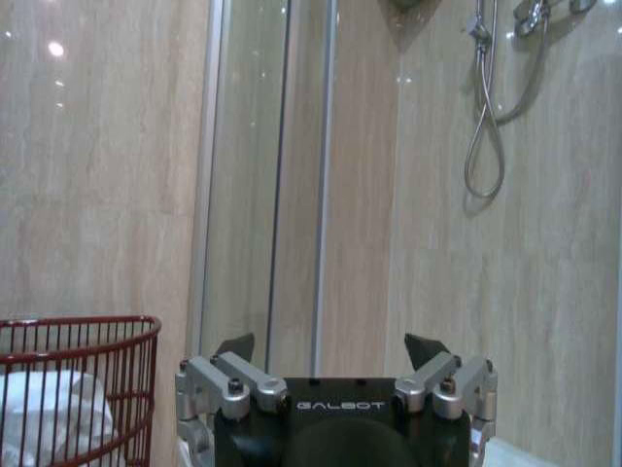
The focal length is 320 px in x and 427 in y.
### How much farther away does the spot at pixel (x=577, y=153) sit than the crumpled white towel at (x=49, y=413)?
41.6 centimeters

### From this vantage point, how far off is the spot at pixel (x=597, y=301)?
87.0 centimeters

### Where along the depth axis is the spot at pixel (x=269, y=57), counting from the camera?
68.2 centimeters

### Does the camera see the spot at pixel (x=50, y=198) at a greater distance than the spot at pixel (x=390, y=166)?
no

### How far from the camera would you say the spot at pixel (x=372, y=400) is?
13.4 centimeters

### The spot at pixel (x=199, y=255) — depth?
87.1 centimeters

### From the spot at pixel (x=372, y=400), how far is the spot at pixel (x=390, y=166)?
138.0 centimeters

